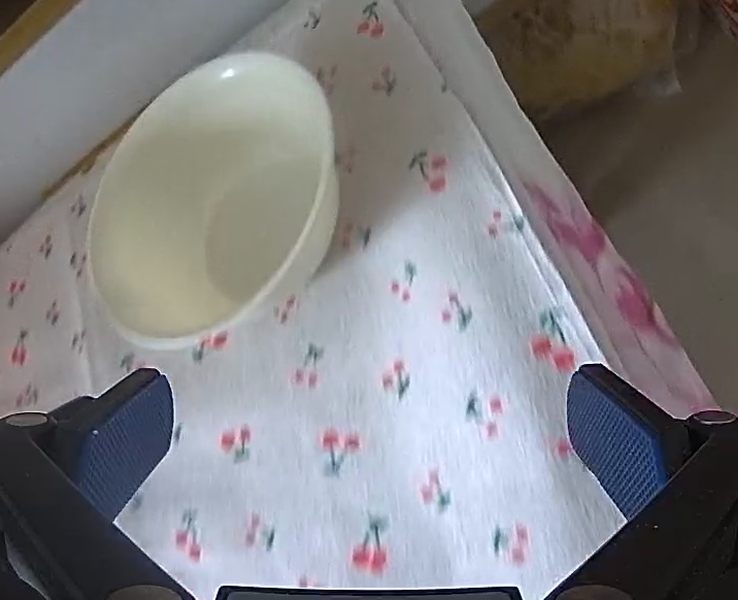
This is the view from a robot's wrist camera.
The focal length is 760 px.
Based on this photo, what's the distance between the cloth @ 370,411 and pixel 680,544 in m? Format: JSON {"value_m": 0.19}
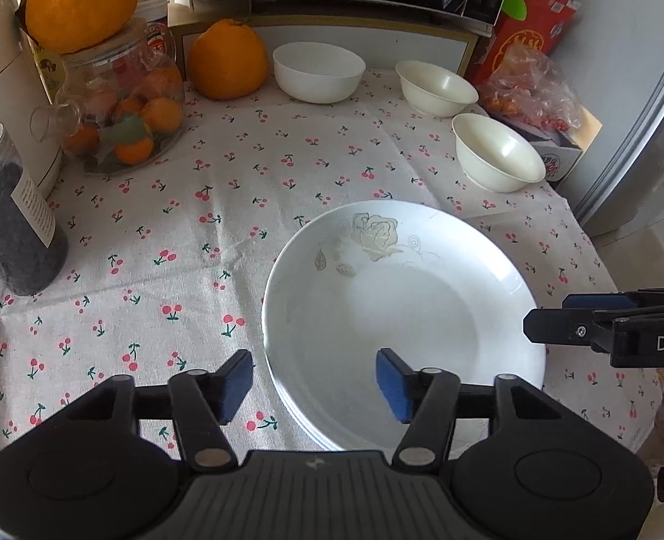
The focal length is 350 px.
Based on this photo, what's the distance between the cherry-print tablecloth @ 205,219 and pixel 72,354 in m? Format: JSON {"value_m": 0.14}
